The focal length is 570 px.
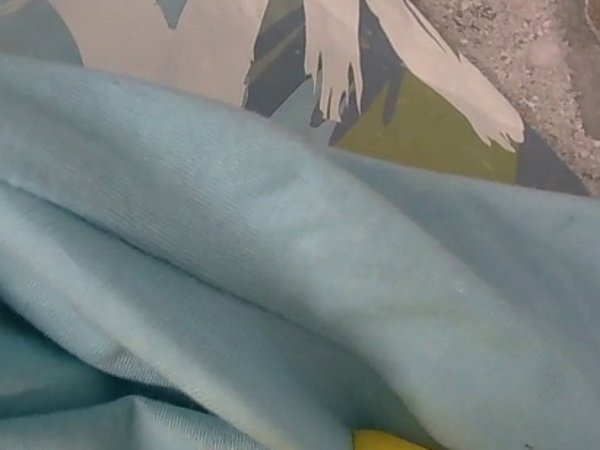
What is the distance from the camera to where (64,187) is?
66mm

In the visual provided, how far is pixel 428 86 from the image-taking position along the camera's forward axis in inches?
7.74

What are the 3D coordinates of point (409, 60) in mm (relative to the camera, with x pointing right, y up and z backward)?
(39, 58, -200)

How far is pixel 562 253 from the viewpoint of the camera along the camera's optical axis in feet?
0.384

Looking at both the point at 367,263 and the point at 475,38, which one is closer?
the point at 367,263

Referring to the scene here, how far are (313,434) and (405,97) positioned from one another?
0.470ft

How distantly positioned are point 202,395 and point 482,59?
0.179m

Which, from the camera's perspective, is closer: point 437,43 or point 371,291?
point 371,291

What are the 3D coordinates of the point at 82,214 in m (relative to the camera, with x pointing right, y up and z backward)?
(-0.025, 0.001, -0.068)

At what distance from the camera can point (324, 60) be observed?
0.198 metres

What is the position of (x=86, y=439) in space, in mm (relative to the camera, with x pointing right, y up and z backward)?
(-34, -34, -91)

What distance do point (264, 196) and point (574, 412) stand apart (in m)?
0.053

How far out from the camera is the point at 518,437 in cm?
7.7

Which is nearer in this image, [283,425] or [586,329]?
[283,425]

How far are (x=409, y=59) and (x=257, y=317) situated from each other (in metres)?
0.149

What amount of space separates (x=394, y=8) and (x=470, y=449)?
0.574 feet

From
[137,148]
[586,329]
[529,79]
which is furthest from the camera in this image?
[529,79]

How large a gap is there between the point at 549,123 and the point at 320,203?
15.3 cm

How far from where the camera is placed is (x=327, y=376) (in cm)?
8.2

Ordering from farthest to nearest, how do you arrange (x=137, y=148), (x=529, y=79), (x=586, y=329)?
(x=529, y=79)
(x=586, y=329)
(x=137, y=148)

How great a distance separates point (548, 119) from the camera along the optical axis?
197 mm

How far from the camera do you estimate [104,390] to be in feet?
0.314

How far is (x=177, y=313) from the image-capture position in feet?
0.233
